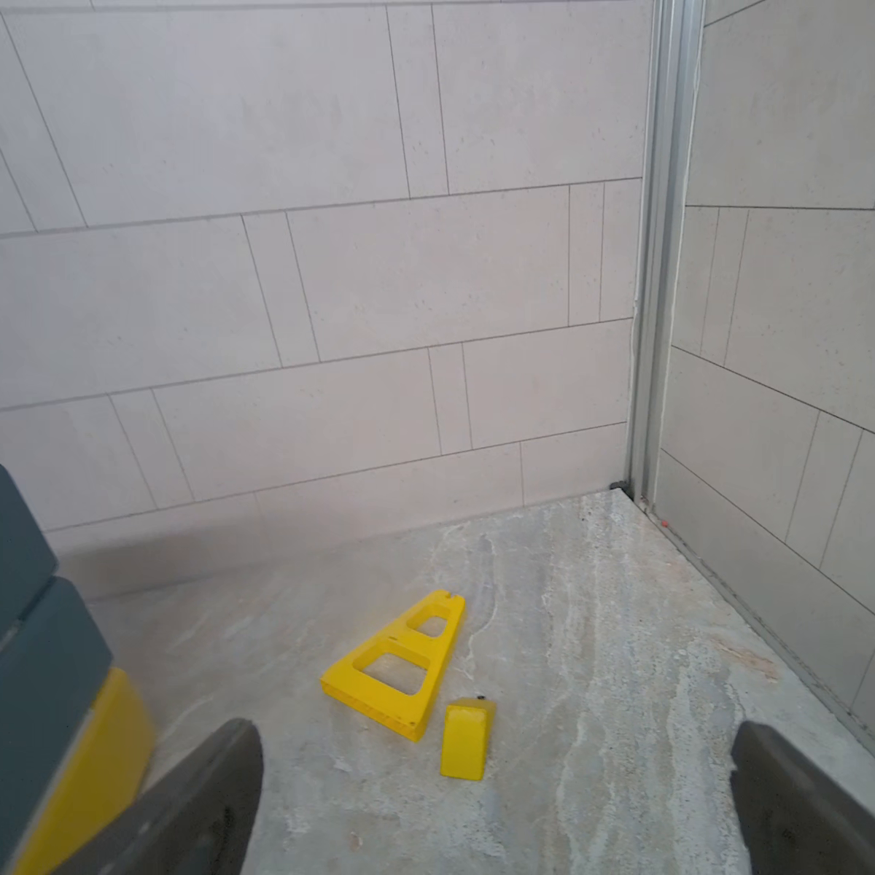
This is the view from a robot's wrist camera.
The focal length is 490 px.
<question>State whether the small yellow block at (469, 712) appears left or right of the gripper.</question>
<answer>left</answer>
<question>Tell me how much farther the gripper must advance to line up with the small yellow block at (469, 712). Answer in centimetres.</question>
<answer>approx. 16.8 cm</answer>
